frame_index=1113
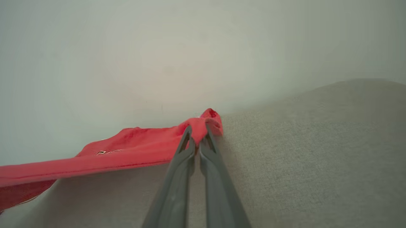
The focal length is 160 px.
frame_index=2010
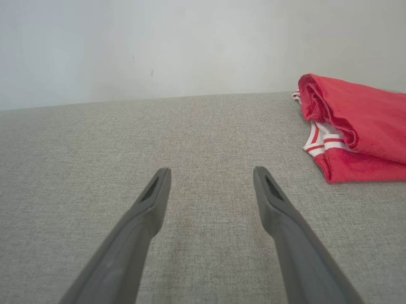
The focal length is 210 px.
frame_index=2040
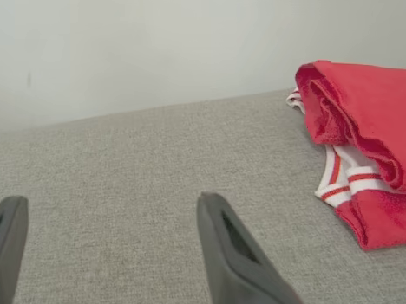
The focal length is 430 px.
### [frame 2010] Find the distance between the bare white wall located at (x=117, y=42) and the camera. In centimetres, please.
45.6

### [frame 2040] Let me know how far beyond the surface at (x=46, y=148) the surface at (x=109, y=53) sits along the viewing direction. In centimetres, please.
18.1

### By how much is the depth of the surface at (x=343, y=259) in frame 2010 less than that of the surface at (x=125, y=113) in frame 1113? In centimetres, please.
36.7

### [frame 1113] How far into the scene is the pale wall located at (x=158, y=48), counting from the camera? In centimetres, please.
37.3

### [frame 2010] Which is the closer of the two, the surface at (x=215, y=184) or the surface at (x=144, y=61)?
surface at (x=215, y=184)

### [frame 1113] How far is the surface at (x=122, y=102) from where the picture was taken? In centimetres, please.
46.0

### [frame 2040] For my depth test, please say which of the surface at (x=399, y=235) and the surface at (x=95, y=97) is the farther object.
surface at (x=95, y=97)

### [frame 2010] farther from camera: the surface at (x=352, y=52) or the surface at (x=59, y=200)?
surface at (x=352, y=52)

